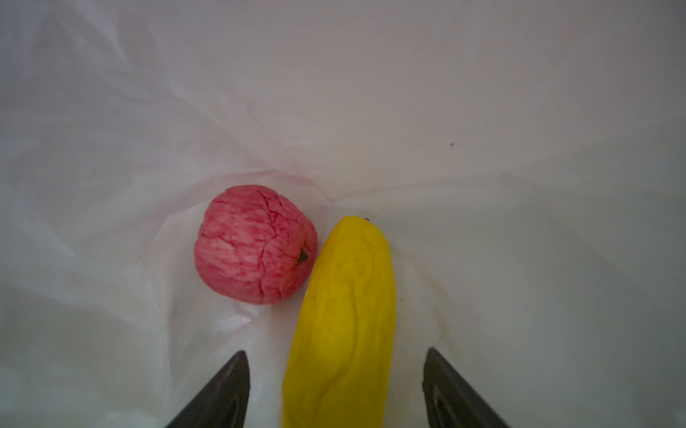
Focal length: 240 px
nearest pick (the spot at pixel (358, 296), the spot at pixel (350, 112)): the spot at pixel (358, 296)
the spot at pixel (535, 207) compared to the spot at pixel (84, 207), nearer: the spot at pixel (535, 207)
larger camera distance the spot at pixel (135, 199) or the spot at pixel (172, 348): the spot at pixel (135, 199)
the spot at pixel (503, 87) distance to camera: 25.8 cm
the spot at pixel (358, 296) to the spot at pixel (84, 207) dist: 30.7 cm
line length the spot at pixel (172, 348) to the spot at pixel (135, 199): 16.5 cm
